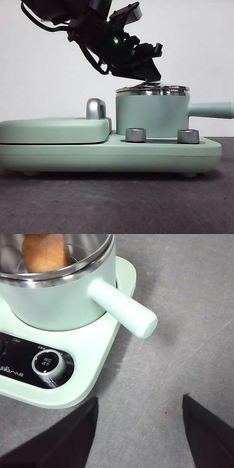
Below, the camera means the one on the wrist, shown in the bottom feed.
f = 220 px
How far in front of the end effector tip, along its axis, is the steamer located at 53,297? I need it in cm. About 13.9 centimeters, forward only.
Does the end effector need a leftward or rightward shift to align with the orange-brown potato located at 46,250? Left, as far as I can tell.
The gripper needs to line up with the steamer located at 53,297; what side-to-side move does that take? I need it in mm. Best guess: 94 millimeters left.
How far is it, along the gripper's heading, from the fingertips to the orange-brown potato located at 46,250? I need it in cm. Close to 16.0 centimeters.
